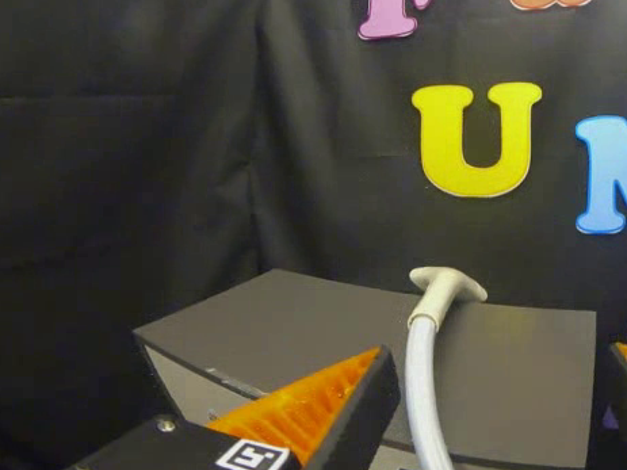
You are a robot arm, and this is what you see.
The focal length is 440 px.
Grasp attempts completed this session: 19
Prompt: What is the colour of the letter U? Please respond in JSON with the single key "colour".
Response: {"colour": "yellow"}

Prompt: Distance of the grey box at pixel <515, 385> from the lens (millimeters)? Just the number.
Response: 379

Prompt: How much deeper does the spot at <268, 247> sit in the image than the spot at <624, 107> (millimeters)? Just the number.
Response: 531

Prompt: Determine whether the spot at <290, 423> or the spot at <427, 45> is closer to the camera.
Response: spot at <290, 423>

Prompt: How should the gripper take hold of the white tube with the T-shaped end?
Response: The gripper should straddle the tube with its fingers and close gently, so as not to crush it.

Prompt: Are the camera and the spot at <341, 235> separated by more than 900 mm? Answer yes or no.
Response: yes

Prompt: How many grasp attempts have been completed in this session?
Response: A total of 19 grasp attempts have been completed in this session.

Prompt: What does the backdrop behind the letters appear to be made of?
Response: The backdrop appears to be made of fabric.

